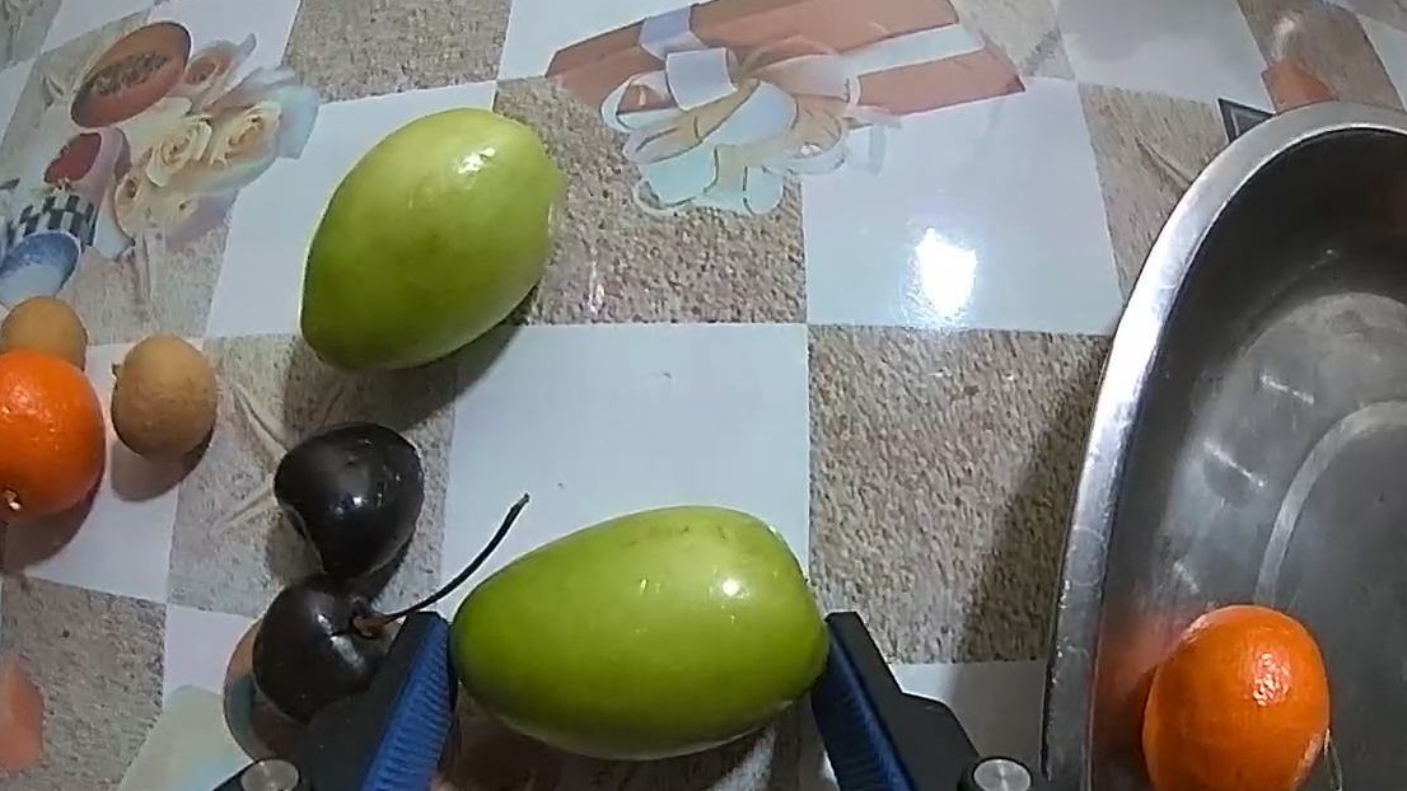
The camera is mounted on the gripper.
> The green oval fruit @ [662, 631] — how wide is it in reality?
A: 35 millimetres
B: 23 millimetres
A
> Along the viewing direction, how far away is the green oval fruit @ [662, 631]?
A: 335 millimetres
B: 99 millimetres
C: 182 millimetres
B
